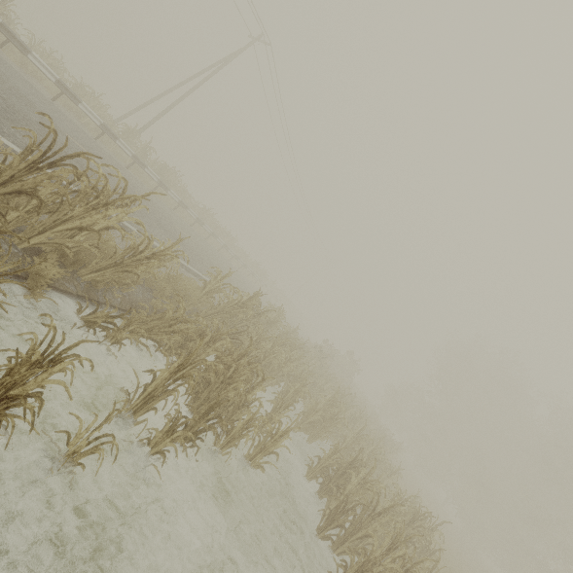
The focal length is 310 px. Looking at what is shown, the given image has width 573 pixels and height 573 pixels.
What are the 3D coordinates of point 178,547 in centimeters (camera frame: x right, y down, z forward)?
(-144, 348, 431)

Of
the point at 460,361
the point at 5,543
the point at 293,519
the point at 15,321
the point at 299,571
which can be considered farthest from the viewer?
the point at 460,361

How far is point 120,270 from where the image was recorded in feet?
17.3

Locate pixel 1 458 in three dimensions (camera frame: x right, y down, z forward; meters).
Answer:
(-2.95, 1.78, 3.38)

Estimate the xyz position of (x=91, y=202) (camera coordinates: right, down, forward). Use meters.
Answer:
(-2.62, -1.14, 4.27)

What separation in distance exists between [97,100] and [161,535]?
17.6 metres

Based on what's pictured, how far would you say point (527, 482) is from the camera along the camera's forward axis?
27365 mm

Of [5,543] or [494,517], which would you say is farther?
[494,517]

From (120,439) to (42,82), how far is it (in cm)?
1585

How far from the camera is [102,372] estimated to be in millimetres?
5546

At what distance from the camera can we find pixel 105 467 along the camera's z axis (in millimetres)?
4318

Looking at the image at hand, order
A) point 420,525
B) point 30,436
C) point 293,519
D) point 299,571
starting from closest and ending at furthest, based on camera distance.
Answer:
1. point 30,436
2. point 299,571
3. point 293,519
4. point 420,525

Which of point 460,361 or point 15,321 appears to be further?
point 460,361

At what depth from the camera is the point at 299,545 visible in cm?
636

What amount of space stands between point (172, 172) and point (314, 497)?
61.6 feet

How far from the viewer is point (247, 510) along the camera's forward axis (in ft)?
19.4

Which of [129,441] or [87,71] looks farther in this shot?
[87,71]

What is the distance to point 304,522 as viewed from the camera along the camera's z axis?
23.4 feet

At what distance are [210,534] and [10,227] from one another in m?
5.38

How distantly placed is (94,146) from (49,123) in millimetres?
3462

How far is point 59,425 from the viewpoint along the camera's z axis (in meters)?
4.19
